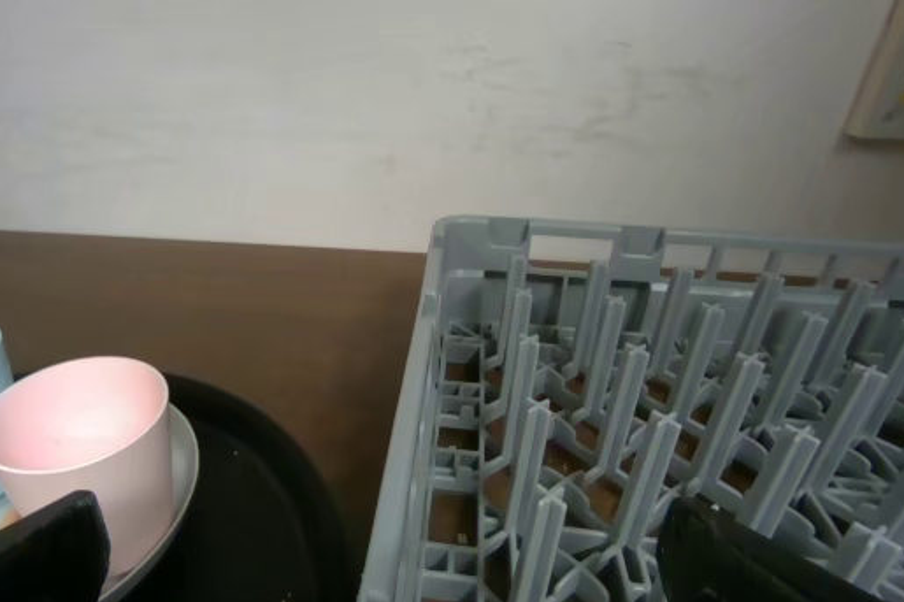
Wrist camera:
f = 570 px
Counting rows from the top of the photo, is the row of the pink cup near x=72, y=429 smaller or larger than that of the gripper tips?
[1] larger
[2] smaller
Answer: 2
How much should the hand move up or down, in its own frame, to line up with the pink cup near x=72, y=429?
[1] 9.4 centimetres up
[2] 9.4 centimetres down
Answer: 2
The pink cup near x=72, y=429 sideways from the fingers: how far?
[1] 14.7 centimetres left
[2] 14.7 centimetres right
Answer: 1
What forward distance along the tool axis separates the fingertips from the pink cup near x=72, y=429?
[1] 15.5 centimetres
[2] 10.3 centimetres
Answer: 1
